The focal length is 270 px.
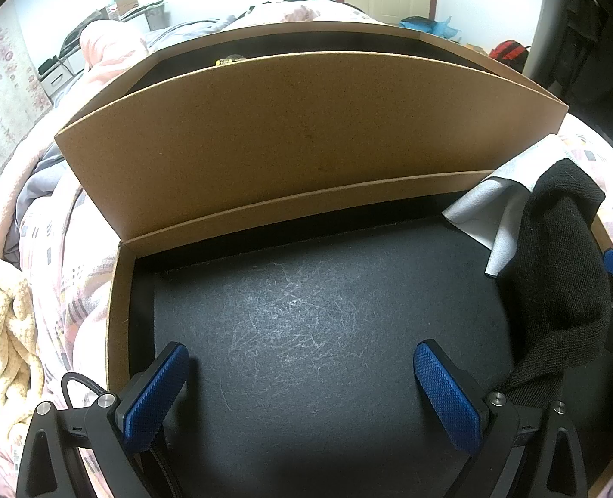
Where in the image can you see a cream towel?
[6,331]

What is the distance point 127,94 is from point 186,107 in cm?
11.2

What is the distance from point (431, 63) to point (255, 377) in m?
0.153

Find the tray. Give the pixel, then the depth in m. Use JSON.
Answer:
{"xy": [118, 318], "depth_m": 0.095}

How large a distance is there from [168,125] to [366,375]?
0.128 m

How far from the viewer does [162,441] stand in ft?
0.287

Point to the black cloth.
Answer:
[557, 284]

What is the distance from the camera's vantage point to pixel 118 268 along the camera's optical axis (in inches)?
4.11

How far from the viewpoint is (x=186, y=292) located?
12.8 cm

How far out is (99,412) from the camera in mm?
52

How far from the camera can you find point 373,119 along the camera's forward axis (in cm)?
9.8

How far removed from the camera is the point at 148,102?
6.6 centimetres

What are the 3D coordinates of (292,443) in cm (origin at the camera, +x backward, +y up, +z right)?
(-9.1, -8.3, -0.5)

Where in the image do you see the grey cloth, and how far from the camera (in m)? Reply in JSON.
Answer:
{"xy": [496, 206], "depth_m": 0.126}

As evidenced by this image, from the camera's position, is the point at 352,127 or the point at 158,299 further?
the point at 158,299

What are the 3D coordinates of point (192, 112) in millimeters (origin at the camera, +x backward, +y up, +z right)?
(-75, 47, -38)

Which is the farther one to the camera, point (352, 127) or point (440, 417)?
point (352, 127)

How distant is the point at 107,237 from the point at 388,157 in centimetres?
15.9

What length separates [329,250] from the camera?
138 mm

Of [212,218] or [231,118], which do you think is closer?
[231,118]

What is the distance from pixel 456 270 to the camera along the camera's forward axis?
130mm
